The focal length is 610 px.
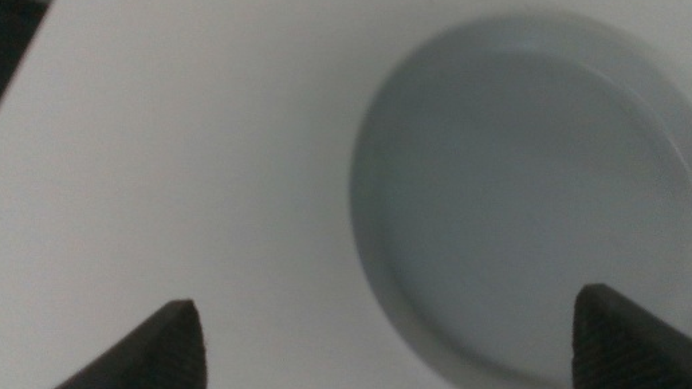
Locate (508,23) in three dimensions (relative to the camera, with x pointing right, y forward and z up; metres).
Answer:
(0.081, 0.300, 0.086)

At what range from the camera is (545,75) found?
0.314 meters

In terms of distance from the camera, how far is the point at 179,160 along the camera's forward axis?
28.3cm

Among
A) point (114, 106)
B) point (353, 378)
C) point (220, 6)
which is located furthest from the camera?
point (220, 6)

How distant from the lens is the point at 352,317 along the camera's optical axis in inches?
10.69

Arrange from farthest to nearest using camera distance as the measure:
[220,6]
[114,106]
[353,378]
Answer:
[220,6] > [114,106] > [353,378]

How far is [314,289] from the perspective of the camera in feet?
0.897

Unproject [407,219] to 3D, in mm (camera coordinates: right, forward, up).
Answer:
(29, 286, -12)

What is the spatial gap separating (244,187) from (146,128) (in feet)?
0.173

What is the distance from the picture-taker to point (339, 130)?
29.5 centimetres

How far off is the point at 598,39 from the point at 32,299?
11.41 inches

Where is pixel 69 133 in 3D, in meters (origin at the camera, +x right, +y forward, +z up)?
(-0.124, 0.280, 0.028)

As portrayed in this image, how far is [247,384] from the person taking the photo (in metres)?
0.260

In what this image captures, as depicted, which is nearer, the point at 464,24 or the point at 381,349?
the point at 381,349

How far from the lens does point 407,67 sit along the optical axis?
29.1 cm

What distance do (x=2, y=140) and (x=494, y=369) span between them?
24.1 cm

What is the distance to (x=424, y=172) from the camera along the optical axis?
0.960 ft

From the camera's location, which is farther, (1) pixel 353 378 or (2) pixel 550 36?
(2) pixel 550 36

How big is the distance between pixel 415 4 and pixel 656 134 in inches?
5.62

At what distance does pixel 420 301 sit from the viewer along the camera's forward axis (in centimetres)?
27.5

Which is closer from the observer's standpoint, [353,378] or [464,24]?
[353,378]

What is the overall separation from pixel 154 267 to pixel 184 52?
0.342ft

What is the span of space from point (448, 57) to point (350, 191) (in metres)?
0.086
